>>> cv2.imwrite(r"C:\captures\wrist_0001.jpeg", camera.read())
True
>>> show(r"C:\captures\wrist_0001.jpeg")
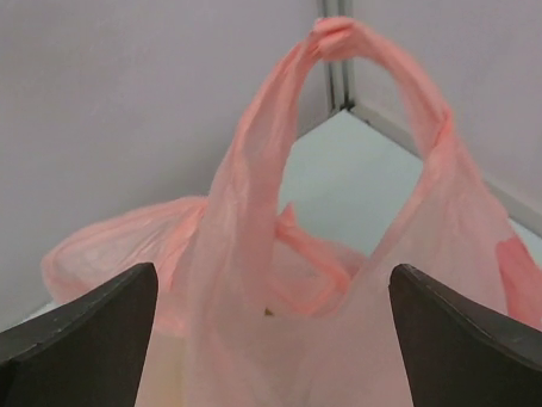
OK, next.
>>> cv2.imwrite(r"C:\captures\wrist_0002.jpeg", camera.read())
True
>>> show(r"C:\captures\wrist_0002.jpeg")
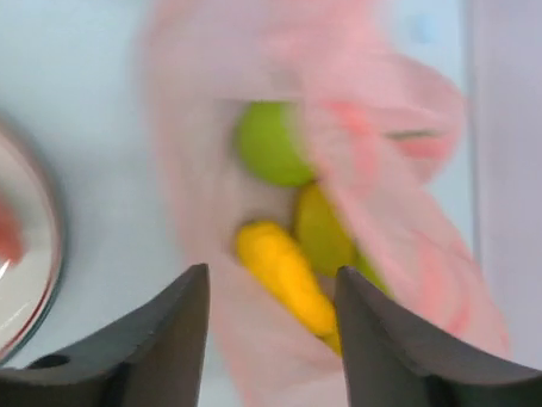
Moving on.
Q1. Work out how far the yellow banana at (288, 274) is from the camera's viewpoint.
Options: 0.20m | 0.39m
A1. 0.39m

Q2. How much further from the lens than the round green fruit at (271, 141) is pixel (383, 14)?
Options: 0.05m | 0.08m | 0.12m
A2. 0.12m

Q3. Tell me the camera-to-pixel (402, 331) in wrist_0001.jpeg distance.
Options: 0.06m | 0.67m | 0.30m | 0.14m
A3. 0.14m

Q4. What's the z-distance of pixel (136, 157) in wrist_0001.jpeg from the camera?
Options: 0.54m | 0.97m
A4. 0.54m

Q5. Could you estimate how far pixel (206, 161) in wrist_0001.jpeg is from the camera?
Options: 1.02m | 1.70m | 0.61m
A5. 0.61m

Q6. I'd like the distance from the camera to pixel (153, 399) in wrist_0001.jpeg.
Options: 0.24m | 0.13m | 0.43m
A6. 0.43m

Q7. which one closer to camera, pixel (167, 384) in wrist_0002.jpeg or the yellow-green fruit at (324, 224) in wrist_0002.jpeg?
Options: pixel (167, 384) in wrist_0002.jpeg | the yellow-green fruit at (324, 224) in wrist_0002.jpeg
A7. pixel (167, 384) in wrist_0002.jpeg

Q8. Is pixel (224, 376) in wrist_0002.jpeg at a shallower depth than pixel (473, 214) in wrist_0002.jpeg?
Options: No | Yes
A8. Yes

